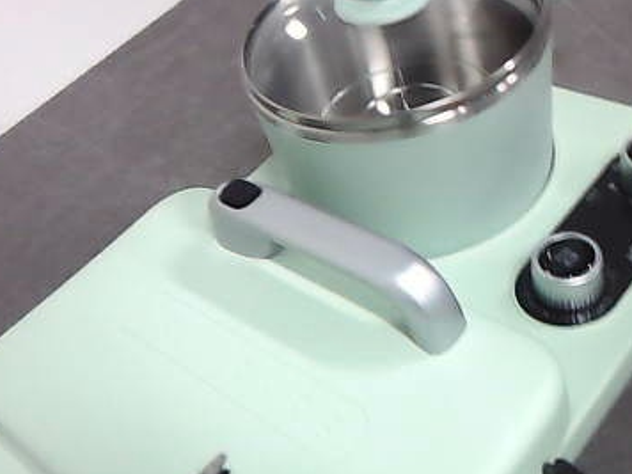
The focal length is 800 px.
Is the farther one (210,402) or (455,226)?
(455,226)

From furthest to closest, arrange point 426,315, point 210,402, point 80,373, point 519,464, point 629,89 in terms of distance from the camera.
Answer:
point 629,89
point 80,373
point 210,402
point 426,315
point 519,464

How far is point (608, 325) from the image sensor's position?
0.353m

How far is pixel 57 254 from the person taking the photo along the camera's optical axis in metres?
0.592

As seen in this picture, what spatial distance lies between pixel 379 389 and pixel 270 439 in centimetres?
4.9

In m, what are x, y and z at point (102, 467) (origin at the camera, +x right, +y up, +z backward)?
(-0.090, -0.098, -0.344)

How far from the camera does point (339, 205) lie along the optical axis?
0.404 m

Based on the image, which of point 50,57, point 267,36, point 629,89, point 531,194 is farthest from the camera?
point 50,57

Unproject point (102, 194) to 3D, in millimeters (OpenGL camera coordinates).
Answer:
(-160, 31, -630)

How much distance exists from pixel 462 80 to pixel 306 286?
15.4 centimetres

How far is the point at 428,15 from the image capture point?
0.450 metres

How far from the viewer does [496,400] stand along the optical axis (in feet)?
1.020

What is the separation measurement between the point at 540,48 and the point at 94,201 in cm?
37.3

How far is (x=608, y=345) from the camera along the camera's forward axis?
34.6cm

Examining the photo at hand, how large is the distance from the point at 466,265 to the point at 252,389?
0.422ft

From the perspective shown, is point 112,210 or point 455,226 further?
point 112,210

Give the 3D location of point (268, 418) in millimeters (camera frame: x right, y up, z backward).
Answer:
(-20, -76, -337)

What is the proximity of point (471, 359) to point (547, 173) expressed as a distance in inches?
5.80

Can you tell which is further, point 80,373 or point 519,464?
point 80,373

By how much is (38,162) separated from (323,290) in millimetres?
395

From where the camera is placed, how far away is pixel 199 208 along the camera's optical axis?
447 millimetres

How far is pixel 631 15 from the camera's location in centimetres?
61.5

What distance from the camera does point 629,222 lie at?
39.2 cm
